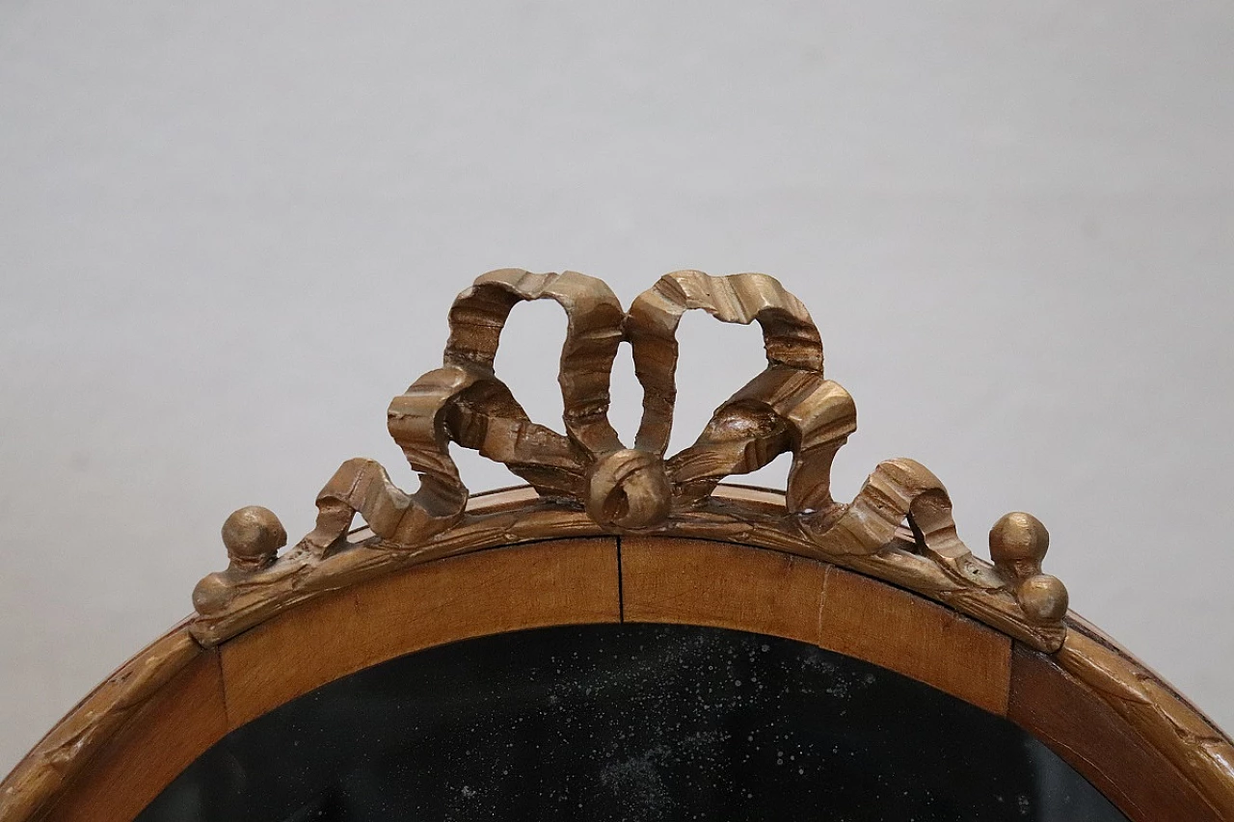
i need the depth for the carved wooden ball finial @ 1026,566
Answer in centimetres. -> around 79.3 cm
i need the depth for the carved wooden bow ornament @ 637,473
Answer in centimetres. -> around 79.8 cm
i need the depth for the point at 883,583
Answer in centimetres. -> around 81.5 cm
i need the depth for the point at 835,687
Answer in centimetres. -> around 83.8 cm
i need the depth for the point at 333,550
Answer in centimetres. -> around 81.4 cm
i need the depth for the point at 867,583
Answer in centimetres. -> around 81.6 cm
